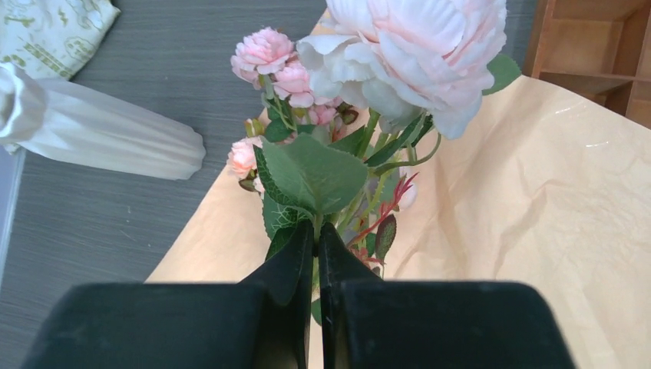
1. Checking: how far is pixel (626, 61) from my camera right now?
approximately 0.338 m
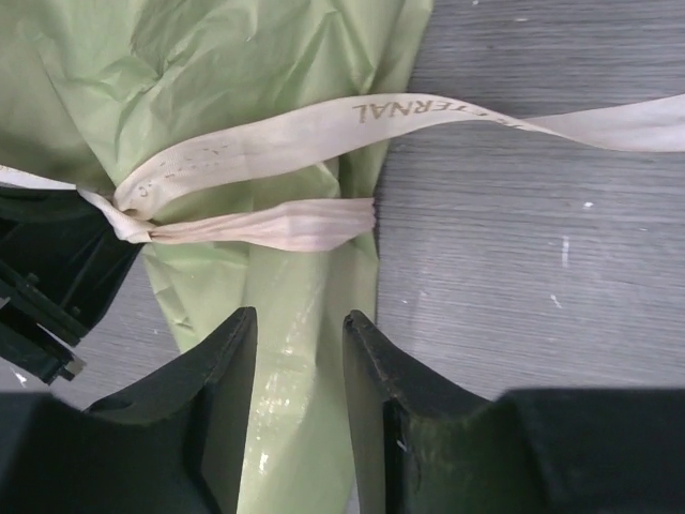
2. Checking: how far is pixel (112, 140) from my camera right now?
approximately 0.191 m
